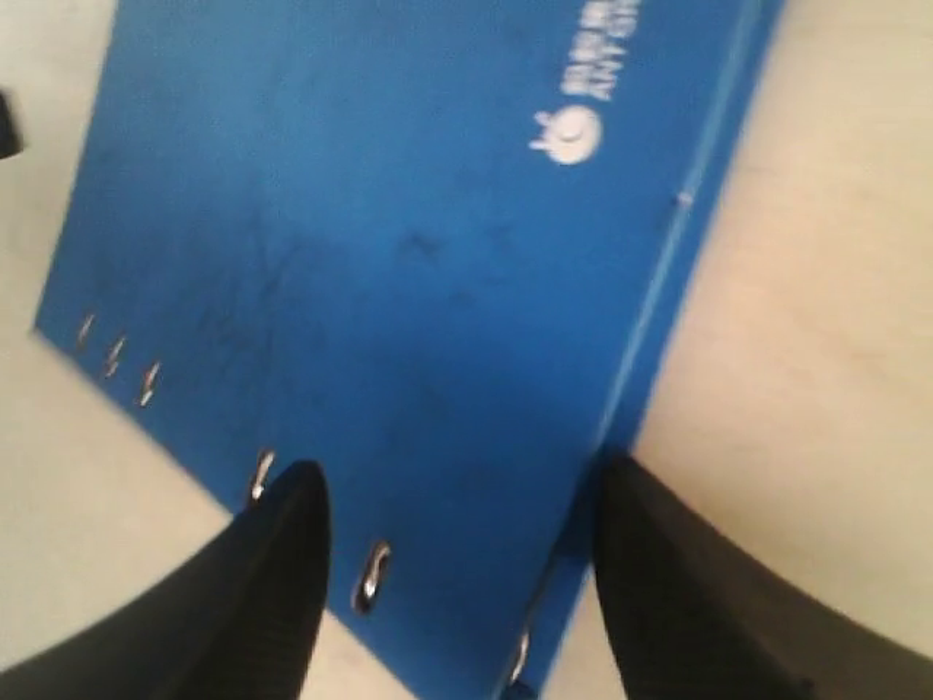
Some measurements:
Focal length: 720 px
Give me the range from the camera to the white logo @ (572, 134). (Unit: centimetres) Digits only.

12

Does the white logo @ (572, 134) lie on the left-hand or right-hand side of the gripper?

right

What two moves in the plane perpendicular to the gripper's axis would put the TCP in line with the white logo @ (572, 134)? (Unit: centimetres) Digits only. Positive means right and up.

[2, 6]

